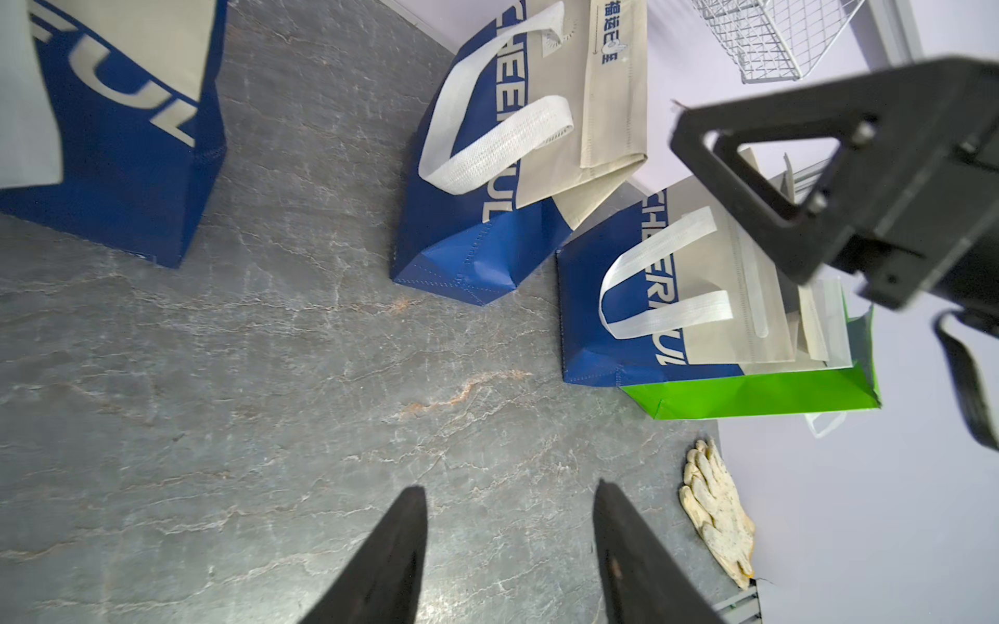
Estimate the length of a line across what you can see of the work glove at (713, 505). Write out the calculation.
True span: about 25.8 cm
Edge pixels: (687, 452), (751, 581)
Span in the image = sqrt((751 - 687)^2 + (581 - 452)^2) = 144 px
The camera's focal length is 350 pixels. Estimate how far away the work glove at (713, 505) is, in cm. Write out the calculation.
Distance = focal length * true span / span in the image = 350 * 25.8 / 144 = 62.7 cm
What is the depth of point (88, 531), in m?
0.217
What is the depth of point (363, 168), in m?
0.379
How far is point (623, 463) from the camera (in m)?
0.519
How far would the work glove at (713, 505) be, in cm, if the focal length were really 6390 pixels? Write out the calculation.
Distance = focal length * true span / span in the image = 6390 * 25.8 / 144 = 1144.9 cm
